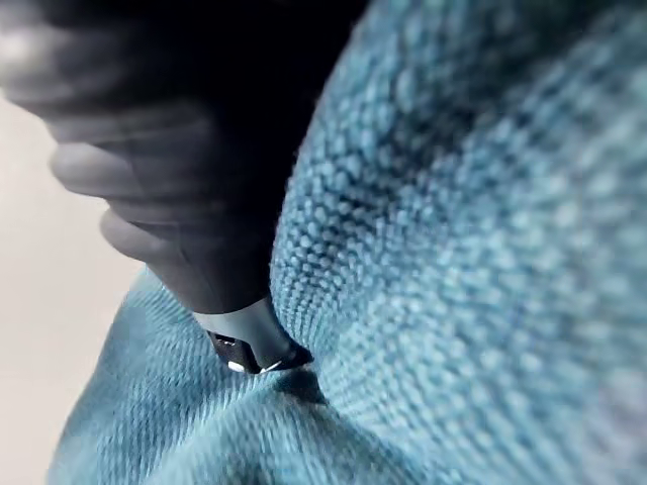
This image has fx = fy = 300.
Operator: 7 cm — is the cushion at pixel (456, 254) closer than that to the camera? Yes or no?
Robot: yes
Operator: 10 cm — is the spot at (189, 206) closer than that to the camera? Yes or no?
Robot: yes
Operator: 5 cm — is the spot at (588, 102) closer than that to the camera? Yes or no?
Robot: yes
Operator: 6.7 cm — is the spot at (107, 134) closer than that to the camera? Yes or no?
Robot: yes
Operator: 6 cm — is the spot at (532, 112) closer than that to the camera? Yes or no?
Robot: yes
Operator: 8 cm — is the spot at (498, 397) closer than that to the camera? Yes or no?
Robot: yes
